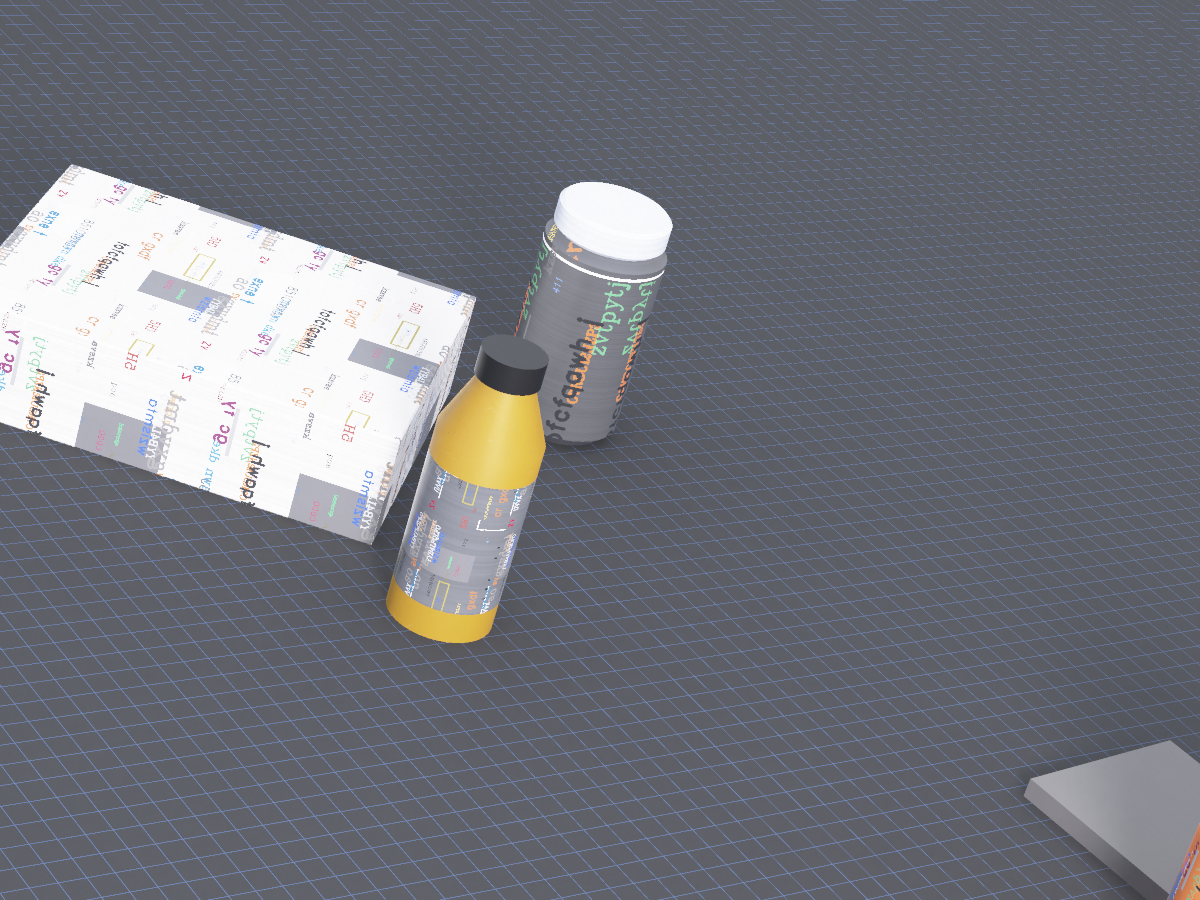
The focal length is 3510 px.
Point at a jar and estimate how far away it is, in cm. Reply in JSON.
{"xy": [592, 304], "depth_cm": 169.4}
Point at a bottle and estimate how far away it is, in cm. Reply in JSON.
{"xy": [472, 497], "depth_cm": 151.3}
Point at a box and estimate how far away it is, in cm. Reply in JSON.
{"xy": [222, 352], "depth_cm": 160.4}
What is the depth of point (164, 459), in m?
1.60
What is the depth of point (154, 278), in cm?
165.0
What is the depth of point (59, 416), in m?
1.60
